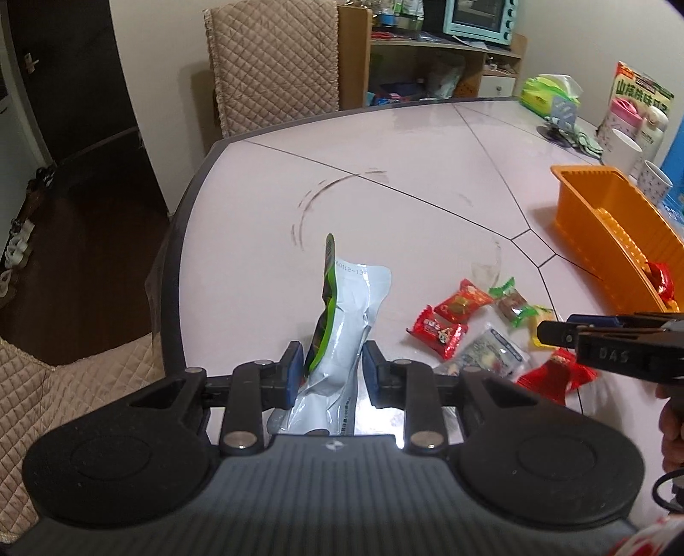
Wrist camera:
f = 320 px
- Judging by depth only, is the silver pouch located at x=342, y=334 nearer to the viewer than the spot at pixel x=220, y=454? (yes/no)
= No
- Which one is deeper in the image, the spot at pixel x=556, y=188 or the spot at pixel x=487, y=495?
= spot at pixel x=556, y=188
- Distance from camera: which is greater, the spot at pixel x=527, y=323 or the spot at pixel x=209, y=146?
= spot at pixel x=209, y=146
